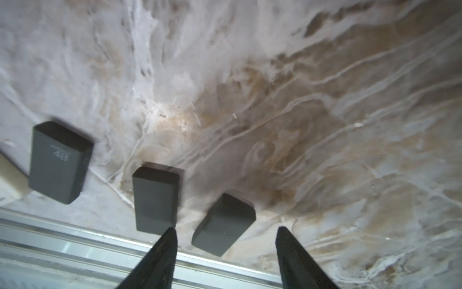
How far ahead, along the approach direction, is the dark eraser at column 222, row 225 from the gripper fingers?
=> 0.8 cm.
